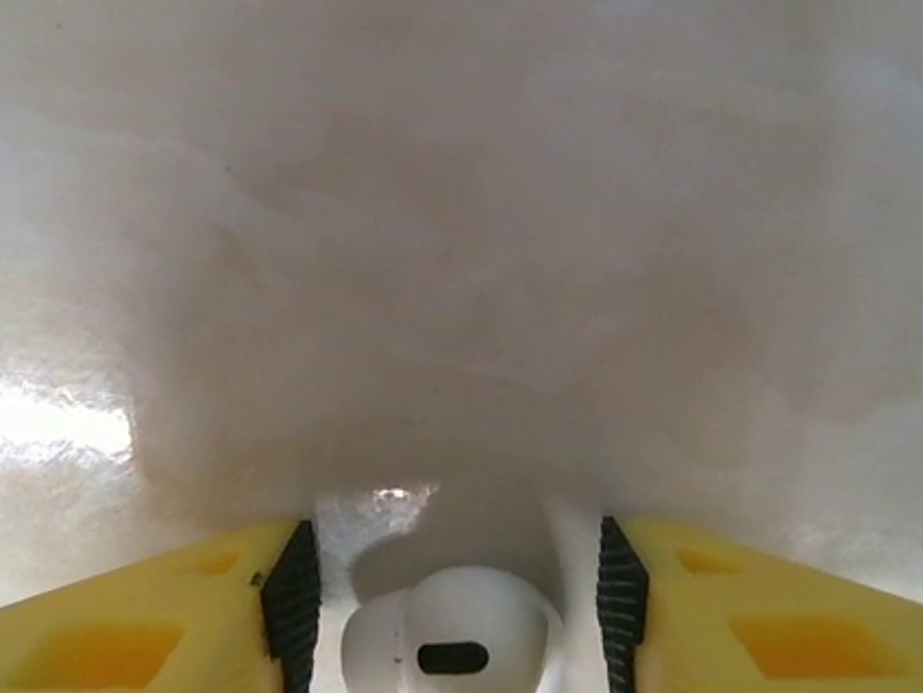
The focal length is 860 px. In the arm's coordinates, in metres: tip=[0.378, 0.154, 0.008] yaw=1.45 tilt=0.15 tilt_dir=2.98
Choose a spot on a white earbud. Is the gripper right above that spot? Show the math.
White earbud: pixel (453, 646)
Going straight down, the gripper lands at: (461, 559)
Error right in the picture: about -0.001 m
Error up in the picture: about -0.002 m
Picture right, in the arm's axes = (cos(yaw), sin(yaw)) = (cos(1.45), sin(1.45)) = (0.121, 0.993)
Picture up, in the arm's axes = (-sin(yaw), cos(yaw)) = (-0.993, 0.121)
Move = error right * picture right + error up * picture up = -0.001 * (0.121, 0.993) + (-0.002) * (-0.993, 0.121) = (0.002, -0.001) m
New position = tip + move = (0.378, 0.154) + (0.002, -0.001) = (0.380, 0.153) m
Distance to move = sqrt(0.002^2 + (-0.001)^2) = 0.002 m
Lined up (within 0.02 m)? 0.002 < 0.02, so yes
